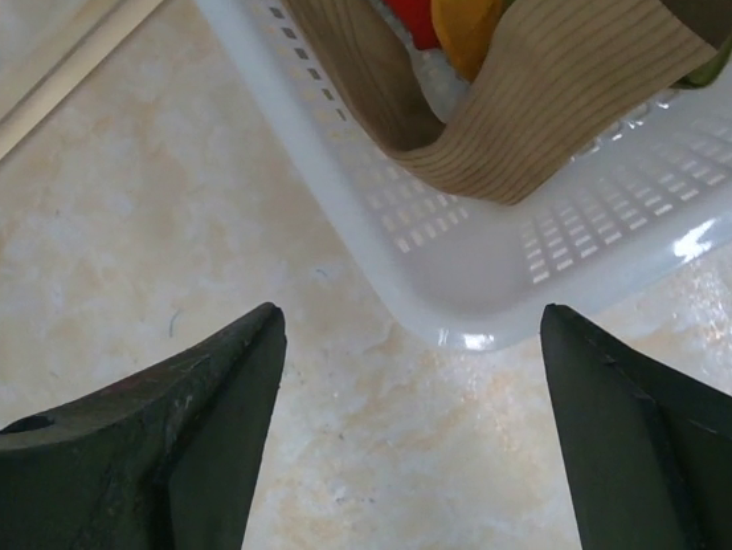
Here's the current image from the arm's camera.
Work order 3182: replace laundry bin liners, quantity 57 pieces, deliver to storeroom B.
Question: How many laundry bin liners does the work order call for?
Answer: 57 pieces

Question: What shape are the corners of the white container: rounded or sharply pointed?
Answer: Rounded

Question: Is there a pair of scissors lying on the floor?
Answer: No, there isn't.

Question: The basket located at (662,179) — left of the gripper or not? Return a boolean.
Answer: false

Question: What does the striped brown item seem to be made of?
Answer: It seems to be made of ribbed fabric.

